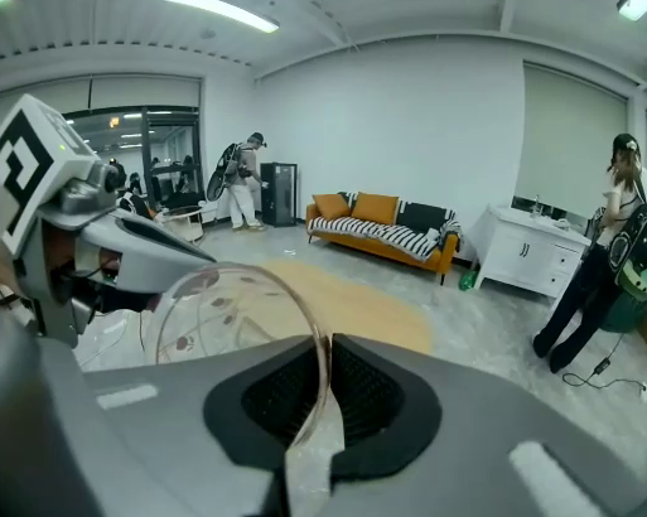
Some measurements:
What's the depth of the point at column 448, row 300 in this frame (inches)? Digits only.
57.7
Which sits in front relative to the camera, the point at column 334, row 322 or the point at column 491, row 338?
point at column 334, row 322
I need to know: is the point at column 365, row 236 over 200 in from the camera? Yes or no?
No.
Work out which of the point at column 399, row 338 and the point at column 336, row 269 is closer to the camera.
point at column 399, row 338
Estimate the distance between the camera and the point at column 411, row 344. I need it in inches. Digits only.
24.8
